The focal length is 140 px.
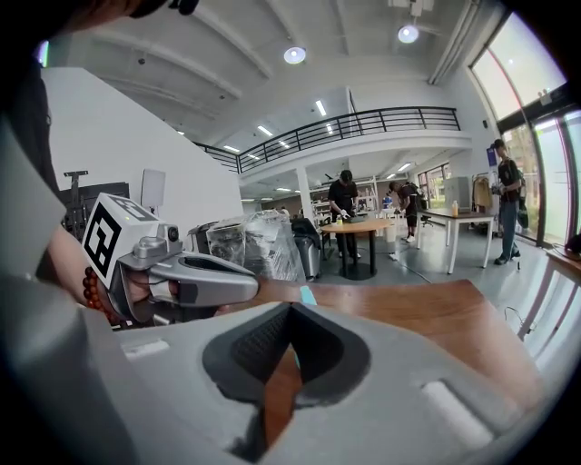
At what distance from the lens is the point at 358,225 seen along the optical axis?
163.1 cm

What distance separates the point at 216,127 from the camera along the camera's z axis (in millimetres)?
3878

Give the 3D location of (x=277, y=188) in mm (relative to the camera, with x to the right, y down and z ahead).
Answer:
(-597, -1816, 5431)

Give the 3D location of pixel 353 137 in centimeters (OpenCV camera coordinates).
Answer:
(158.1, -244.9, 293.8)

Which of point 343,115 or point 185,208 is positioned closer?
point 185,208

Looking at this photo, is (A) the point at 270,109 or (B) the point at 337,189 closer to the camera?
(B) the point at 337,189

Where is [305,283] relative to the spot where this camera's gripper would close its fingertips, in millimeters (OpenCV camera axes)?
(63, 157, 438)

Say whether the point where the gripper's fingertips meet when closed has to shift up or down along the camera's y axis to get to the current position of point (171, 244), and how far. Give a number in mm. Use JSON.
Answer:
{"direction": "up", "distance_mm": 39}

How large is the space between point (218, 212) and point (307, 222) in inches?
61.46

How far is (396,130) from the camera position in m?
2.560

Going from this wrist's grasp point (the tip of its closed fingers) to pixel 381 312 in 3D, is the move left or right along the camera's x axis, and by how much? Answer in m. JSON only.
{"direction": "right", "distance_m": 0.254}

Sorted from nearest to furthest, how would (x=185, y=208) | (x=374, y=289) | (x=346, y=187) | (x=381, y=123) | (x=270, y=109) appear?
(x=374, y=289), (x=185, y=208), (x=346, y=187), (x=381, y=123), (x=270, y=109)

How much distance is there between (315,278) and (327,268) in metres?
0.371

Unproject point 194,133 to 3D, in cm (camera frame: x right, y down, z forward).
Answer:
(-364.1, -374.5, 382.6)

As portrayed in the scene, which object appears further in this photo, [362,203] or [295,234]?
[362,203]

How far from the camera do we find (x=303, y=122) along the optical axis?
419.9cm

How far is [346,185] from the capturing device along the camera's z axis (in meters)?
2.050

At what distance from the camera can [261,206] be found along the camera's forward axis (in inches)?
233.72

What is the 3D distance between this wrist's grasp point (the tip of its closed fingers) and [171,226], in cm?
15.3

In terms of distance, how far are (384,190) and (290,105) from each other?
16.821 feet

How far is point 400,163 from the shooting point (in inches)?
156.42

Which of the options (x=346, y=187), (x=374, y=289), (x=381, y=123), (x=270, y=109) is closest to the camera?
(x=374, y=289)

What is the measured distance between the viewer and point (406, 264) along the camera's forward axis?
5.673 ft

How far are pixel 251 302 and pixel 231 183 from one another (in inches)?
106.03

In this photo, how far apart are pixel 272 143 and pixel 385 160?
3.811 meters

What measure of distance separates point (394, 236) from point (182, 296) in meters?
3.647

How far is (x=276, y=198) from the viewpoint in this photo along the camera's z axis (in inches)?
228.68
